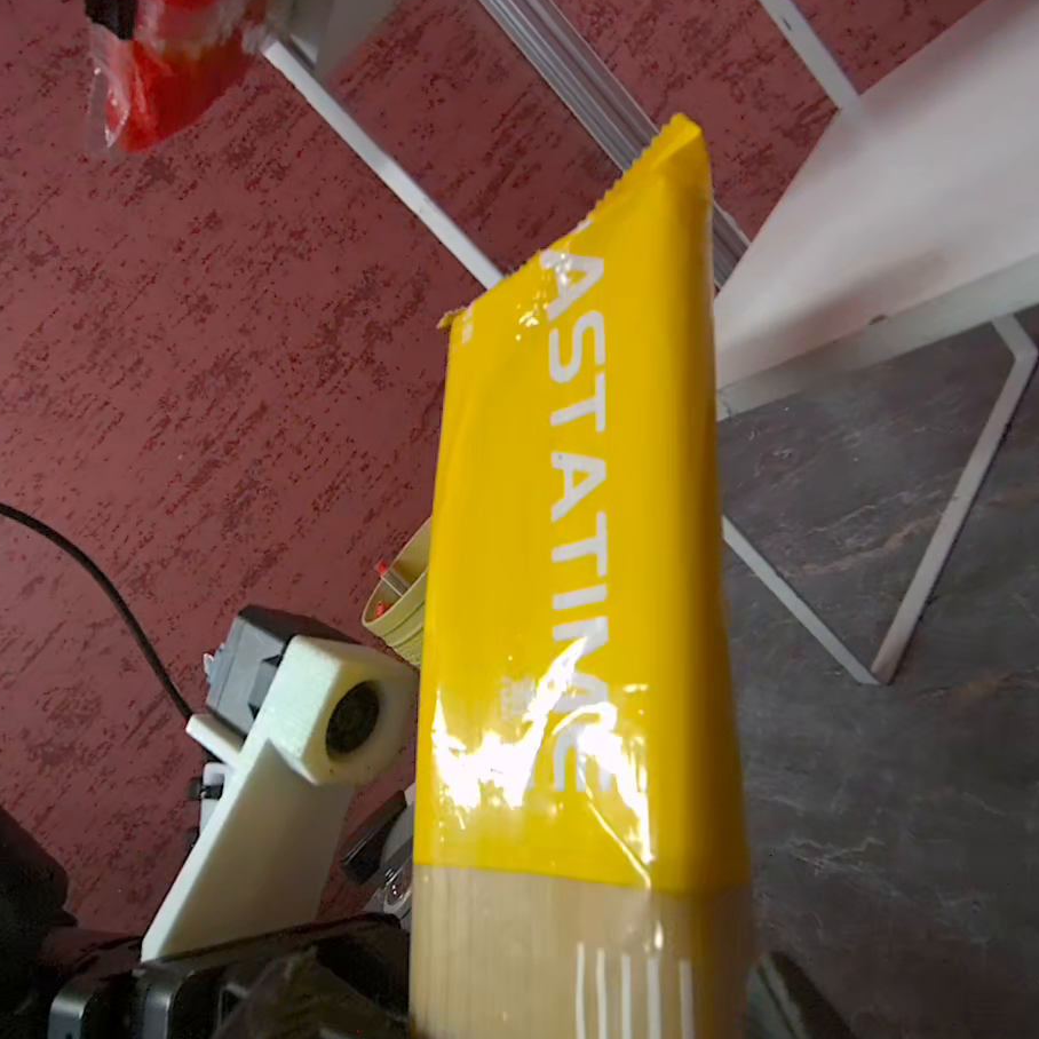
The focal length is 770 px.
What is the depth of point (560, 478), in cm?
15.7
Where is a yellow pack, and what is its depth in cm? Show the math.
Location: (580, 727)
Endpoints: (547, 249), (582, 880)
Size in the image = √((582 − 547)² + (880 − 249)²) = 632 px
Physical size ≈ 12.2 cm
Depth = focal length × physical size / size in the image = 770 × 12.2 / 632 = 14.9 cm
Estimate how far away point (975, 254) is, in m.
0.184
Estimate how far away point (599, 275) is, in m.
0.159
